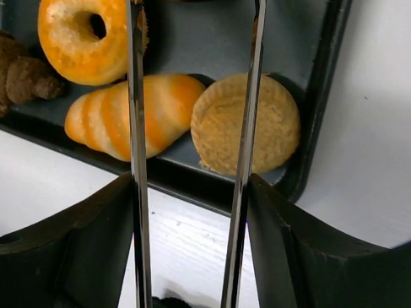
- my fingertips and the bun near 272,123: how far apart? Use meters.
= 0.063
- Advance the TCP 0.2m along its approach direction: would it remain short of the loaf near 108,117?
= nope
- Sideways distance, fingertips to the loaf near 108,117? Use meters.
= left: 0.063
